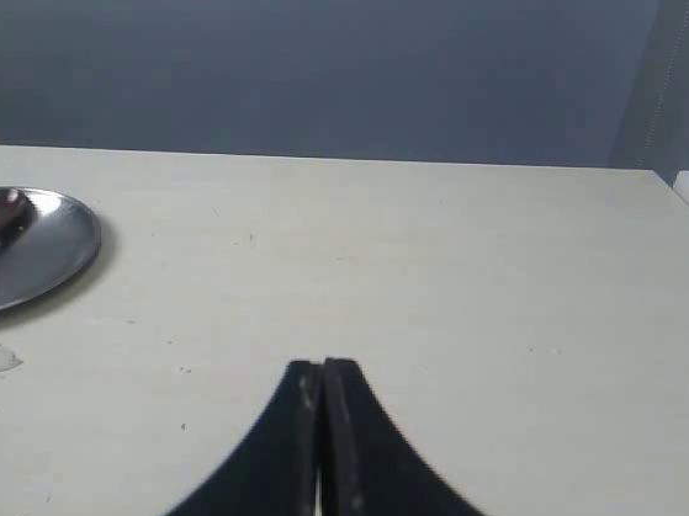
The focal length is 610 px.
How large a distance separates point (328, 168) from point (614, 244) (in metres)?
0.297

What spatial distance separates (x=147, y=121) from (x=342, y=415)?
0.886 metres

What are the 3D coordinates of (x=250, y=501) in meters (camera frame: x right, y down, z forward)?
(-0.011, 0.028, 0.071)

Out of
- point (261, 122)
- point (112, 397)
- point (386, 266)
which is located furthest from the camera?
point (261, 122)

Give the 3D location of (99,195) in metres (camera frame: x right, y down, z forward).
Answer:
(-0.245, -0.063, 0.601)

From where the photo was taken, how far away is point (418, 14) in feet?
2.771

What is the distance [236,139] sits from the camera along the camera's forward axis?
925 millimetres

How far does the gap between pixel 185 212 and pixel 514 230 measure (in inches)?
12.35

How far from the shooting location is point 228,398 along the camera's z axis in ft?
1.280

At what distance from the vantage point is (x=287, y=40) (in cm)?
84.8

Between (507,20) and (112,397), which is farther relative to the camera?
(507,20)

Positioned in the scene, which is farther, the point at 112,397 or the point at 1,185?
the point at 1,185

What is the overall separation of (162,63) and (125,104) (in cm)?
8.5

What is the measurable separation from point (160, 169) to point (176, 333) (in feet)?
0.897

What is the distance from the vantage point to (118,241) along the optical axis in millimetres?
532

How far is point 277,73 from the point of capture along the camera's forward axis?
87.2 cm

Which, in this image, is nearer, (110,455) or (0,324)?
(110,455)

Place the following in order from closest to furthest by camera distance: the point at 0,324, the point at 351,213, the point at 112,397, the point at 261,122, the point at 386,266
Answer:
the point at 112,397 < the point at 0,324 < the point at 386,266 < the point at 351,213 < the point at 261,122

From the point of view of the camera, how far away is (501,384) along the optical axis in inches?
16.25

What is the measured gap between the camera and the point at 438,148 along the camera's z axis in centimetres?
96.4

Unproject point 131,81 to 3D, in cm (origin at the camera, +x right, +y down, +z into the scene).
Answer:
(-30.7, -25.4, 86.3)

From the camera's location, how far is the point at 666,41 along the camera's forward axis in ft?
2.914

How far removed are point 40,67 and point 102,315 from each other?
1.837 ft
